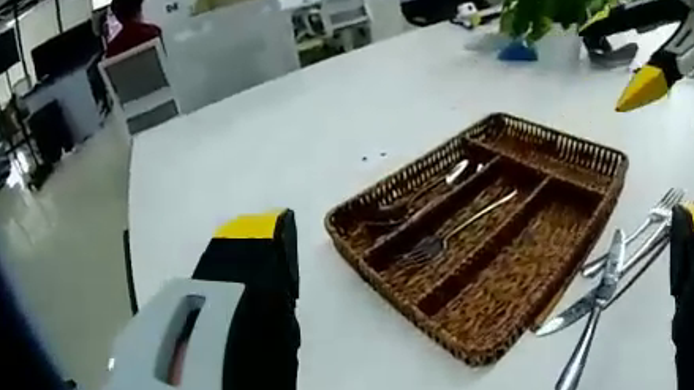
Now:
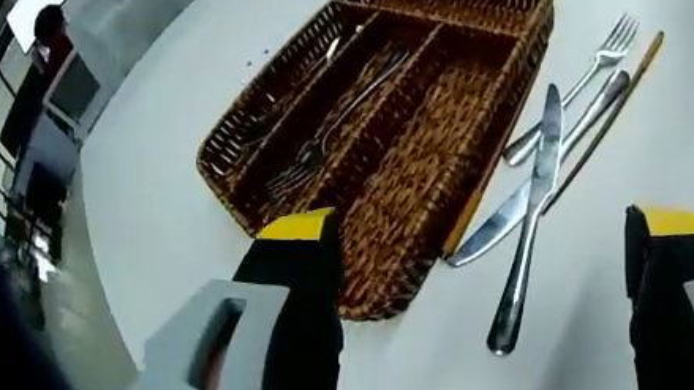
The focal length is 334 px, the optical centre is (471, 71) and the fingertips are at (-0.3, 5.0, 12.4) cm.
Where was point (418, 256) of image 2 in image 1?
[514, 327]
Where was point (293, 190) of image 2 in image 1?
[412, 267]
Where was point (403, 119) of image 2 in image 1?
[512, 236]
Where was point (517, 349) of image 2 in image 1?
out of view
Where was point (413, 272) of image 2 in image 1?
[509, 336]
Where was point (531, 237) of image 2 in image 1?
[594, 322]
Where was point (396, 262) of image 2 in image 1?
[496, 329]
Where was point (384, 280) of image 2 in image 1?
[485, 338]
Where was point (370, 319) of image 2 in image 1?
[471, 363]
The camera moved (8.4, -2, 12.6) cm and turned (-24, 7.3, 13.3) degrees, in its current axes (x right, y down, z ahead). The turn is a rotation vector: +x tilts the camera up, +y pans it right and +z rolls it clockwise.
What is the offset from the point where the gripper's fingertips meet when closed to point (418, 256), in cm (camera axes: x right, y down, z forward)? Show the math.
In image 1: (514, 327)
Lens distortion: too large to triangulate
Estimated depth ~ 19.1 cm
Right of the camera ~ -3.5 cm
Down from the camera ~ 12.0 cm
From the fingertips = (right, down, depth) - fingertips = (-3.5, 12.0, 19.1) - (-0.3, 5.0, 12.4) = (-3.2, 7.0, 6.7) cm
Is that point where the fingertips would close? no
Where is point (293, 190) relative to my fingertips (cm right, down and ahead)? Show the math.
In image 1: (412, 267)
Lens distortion: too large to triangulate
Estimated depth ~ 25.8 cm
Right of the camera ~ -16.2 cm
Down from the camera ~ 10.7 cm
From the fingertips = (right, down, depth) - fingertips = (-16.2, 10.7, 25.8) - (-0.3, 5.0, 12.4) = (-15.9, 5.7, 13.4) cm
Is that point where the fingertips would close? no
